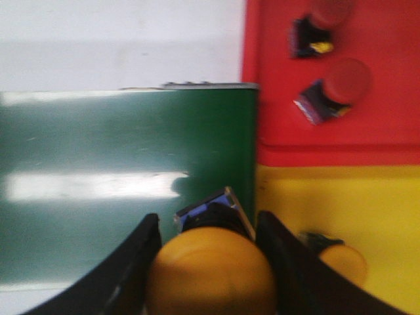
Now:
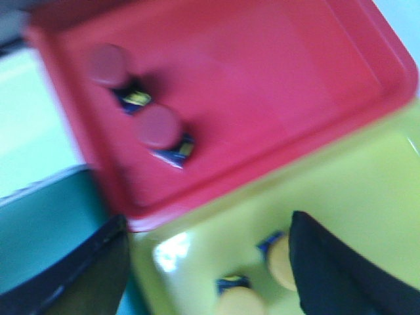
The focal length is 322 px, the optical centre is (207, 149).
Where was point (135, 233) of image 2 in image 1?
[259, 164]
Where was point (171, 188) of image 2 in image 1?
[294, 138]
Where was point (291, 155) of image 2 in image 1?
out of view
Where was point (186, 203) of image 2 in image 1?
[313, 157]
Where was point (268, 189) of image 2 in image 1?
[383, 177]
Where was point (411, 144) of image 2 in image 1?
out of view
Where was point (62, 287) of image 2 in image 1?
on the gripper
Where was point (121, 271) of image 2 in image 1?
on the gripper
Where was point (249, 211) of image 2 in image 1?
[356, 189]
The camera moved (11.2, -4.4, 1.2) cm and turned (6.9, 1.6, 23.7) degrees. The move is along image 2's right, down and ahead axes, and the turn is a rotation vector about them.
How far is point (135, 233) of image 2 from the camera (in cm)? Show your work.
Match in image 1: (259, 164)
Lens distortion: small
Corrected for the turn = (259, 164) rotated by (-6.9, -1.6, -23.7) degrees = (260, 181)
Shift in x = 260 - 135 = 125 px
Pixels from centre = 260 - 207 = 53 px
Depth = (focal length · move right - pixels from centre · move ahead) / shift = (322 · 11.2 - 53 · 1.2) / 125 = (3606.4 - 63.6) / 125 = 3542.8 / 125 = 28.3 cm
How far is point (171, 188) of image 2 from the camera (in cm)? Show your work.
Match in image 1: (294, 138)
Lens distortion: small
Corrected for the turn = (294, 138) rotated by (-6.9, -1.6, -23.7) degrees = (281, 144)
Shift in x = 281 - 171 = 110 px
Pixels from centre = 281 - 207 = 74 px
Depth = (focal length · move right - pixels from centre · move ahead) / shift = (322 · 11.2 - 74 · 1.2) / 110 = (3606.4 - 88.8) / 110 = 3517.6 / 110 = 32.0 cm
